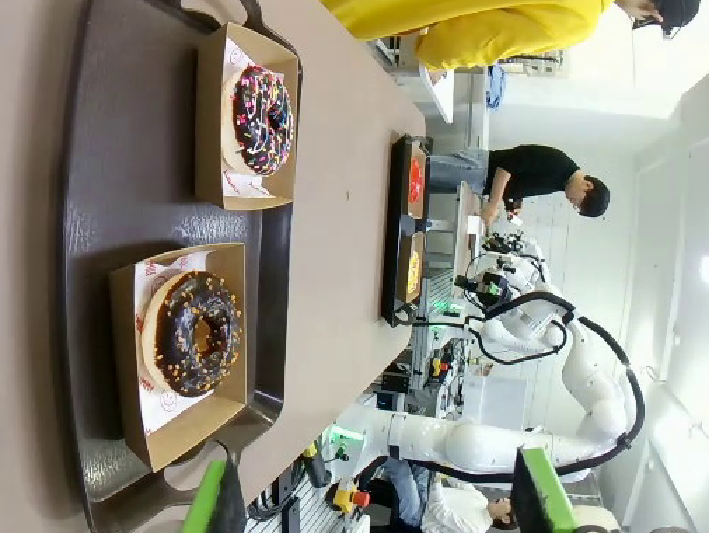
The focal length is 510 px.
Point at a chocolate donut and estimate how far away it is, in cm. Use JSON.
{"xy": [188, 363], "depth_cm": 33.6}
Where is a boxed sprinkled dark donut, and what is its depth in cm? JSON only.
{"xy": [248, 75], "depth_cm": 37.7}
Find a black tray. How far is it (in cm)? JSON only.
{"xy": [129, 208], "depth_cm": 31.1}
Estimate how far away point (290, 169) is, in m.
0.468
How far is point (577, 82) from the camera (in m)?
4.057
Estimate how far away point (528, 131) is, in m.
4.432
